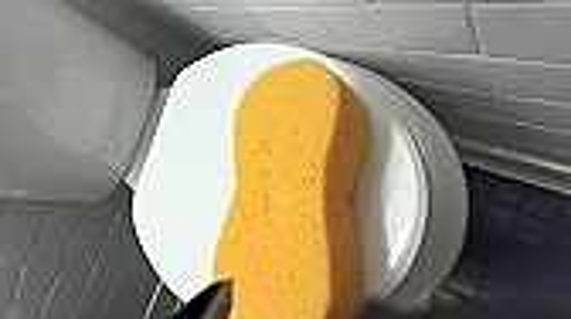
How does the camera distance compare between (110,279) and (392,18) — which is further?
(110,279)

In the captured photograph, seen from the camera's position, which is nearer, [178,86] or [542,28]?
[542,28]

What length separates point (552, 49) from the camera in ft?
0.747

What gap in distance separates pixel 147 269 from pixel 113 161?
0.521 meters

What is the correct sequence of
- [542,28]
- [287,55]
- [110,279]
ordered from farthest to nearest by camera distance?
[110,279] → [287,55] → [542,28]

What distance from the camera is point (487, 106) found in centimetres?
36.6

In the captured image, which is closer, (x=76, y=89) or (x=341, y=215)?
(x=341, y=215)

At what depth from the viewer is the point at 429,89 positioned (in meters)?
0.393

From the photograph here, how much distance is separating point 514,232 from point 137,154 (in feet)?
2.494

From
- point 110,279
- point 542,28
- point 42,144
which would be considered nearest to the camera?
point 542,28

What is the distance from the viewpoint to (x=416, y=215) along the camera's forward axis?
23.8 cm

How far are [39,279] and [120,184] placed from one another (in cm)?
29.8

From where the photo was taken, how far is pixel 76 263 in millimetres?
796

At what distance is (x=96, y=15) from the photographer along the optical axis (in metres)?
0.652

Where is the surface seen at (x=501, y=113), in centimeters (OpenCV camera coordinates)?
(28.0, -6.1, 36.9)

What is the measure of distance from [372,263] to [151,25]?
2.474 ft

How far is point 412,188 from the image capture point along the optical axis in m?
0.243

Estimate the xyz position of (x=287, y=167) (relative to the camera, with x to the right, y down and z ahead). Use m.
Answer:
(0.008, 0.005, 0.245)

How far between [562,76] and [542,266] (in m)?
0.432

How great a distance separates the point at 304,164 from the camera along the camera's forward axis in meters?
0.236

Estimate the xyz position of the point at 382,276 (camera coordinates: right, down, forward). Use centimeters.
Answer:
(8.6, 9.4, 24.4)

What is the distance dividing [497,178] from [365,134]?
49.0 cm

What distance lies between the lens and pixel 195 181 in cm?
45.4
